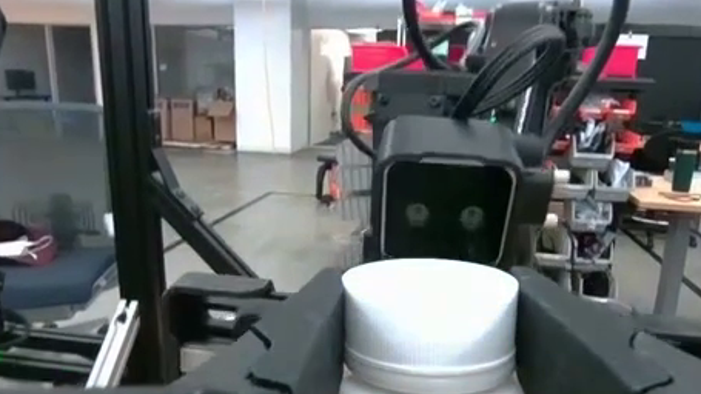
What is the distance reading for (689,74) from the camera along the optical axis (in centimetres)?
380.5

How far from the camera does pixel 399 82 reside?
22.4 cm

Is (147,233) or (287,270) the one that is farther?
(287,270)

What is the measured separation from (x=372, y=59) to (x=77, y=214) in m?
1.481

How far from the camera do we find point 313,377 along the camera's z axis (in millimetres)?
72

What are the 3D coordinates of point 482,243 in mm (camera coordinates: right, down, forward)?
(46, 16, 171)

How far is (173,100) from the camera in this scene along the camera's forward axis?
214.75 inches

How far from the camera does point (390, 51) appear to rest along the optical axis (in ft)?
7.926

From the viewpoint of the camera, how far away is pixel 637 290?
2.750m

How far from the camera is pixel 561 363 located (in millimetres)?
75

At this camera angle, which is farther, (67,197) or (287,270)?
(287,270)

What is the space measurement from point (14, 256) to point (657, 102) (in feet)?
14.165

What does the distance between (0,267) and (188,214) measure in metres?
1.770

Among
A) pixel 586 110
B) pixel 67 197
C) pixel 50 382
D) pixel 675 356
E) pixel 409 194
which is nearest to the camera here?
pixel 675 356

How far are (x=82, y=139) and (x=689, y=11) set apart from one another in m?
4.851

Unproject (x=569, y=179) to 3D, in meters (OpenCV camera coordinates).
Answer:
(0.856, -0.069, 1.902)

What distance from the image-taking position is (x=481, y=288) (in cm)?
9.1

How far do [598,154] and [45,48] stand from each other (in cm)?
522.2

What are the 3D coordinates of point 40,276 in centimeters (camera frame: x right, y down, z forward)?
(-109.2, 28.1, 180.0)

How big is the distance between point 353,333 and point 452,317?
18 millimetres

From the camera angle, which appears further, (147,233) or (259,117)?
(259,117)

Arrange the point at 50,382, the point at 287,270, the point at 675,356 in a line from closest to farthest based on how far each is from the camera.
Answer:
1. the point at 675,356
2. the point at 50,382
3. the point at 287,270

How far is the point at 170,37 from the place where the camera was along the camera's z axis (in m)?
5.323
